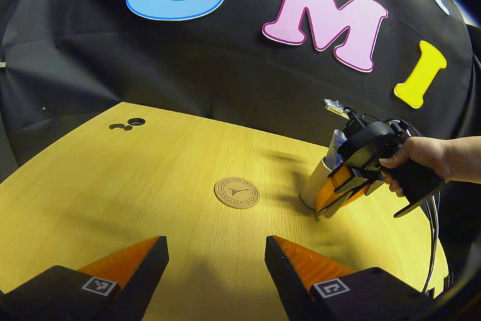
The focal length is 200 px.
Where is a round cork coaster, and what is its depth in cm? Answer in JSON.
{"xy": [237, 193], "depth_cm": 37.3}
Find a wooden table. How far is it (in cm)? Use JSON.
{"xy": [100, 204], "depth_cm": 27.7}
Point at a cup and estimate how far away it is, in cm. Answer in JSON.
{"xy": [313, 184], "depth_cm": 36.0}
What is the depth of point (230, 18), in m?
0.408
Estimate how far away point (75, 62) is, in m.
0.452
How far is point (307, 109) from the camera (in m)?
0.568
